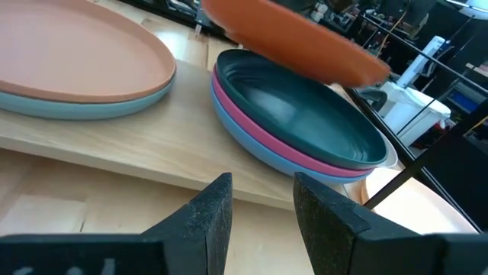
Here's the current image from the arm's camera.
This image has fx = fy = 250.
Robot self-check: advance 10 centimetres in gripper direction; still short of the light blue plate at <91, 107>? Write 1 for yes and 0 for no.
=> 0
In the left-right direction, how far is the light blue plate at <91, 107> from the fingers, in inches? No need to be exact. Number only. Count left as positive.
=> 5
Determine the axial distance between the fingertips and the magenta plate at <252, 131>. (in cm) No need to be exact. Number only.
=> 9
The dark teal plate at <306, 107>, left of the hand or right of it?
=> right
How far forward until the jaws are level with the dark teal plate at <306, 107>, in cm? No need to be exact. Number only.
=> 22
